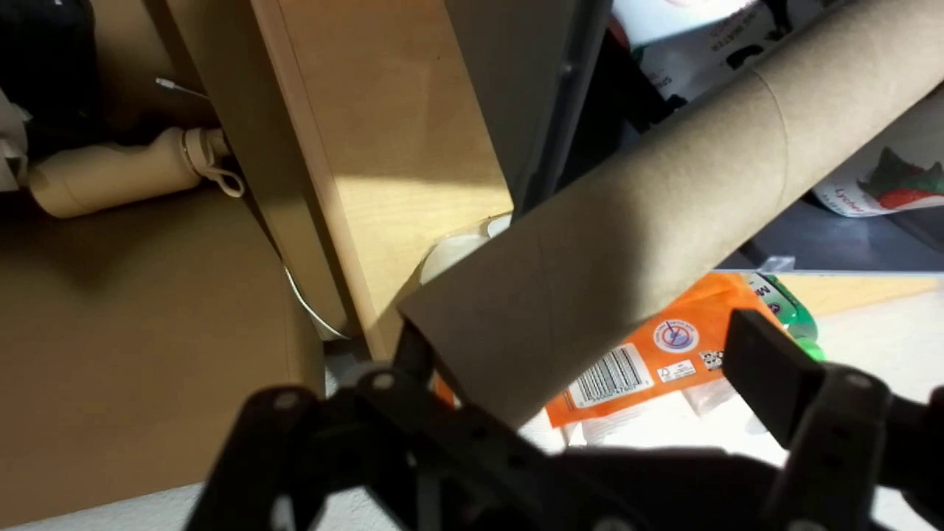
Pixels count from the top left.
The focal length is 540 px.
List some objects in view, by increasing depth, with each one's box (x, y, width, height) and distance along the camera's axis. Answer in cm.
1. brown cardboard tube: [400, 0, 544, 426], 13.9 cm
2. orange plastic package: [546, 273, 231, 155], 44.5 cm
3. beige water bottle: [28, 128, 217, 90], 75.6 cm

